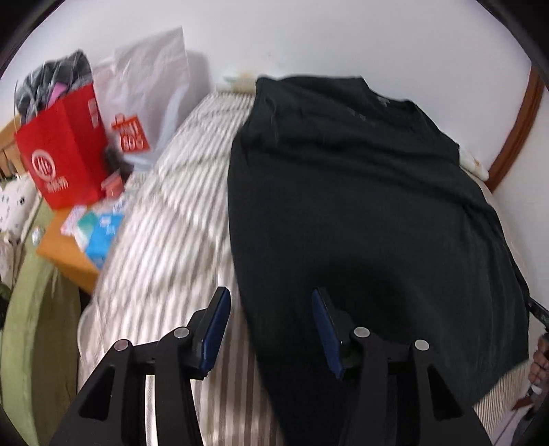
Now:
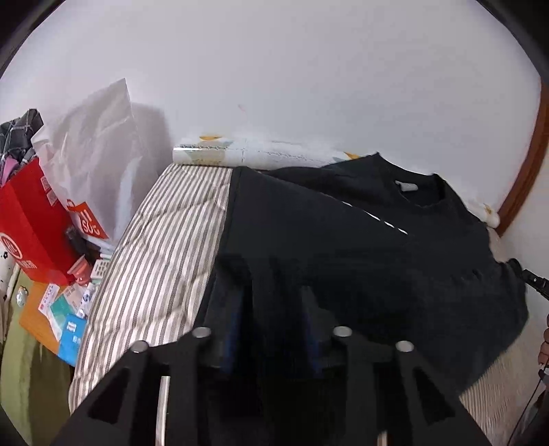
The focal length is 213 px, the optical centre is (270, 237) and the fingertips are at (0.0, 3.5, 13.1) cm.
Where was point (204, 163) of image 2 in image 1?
[241, 90]
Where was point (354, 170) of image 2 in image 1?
[343, 83]
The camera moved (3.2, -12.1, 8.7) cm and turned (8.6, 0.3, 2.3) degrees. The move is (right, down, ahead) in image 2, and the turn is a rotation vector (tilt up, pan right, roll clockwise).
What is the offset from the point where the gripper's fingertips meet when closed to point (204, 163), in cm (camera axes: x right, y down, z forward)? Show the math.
Same point in image 1: (241, 90)
Lens distortion: too large to triangulate
Estimated depth ≈ 31.6 cm
Right of the camera ≈ -10.6 cm
Down from the camera ≈ -12.0 cm
From the fingertips = (right, down, depth) − fingertips = (-10.6, -12.0, 31.6) − (0.0, 3.5, 13.1) = (-10.6, -15.5, 18.5) cm
If I closed now, would that point be between the fingertips? no
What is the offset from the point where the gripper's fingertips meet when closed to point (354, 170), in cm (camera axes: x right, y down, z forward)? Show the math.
Same point in image 1: (343, 83)
Lens distortion: too large to triangulate
Estimated depth ≈ 29.7 cm
Right of the camera ≈ 13.0 cm
Down from the camera ≈ -10.3 cm
From the fingertips = (right, down, depth) − fingertips = (13.0, -10.3, 29.7) − (0.0, 3.5, 13.1) = (13.0, -13.8, 16.6) cm
If I closed now, would that point be between the fingertips? no
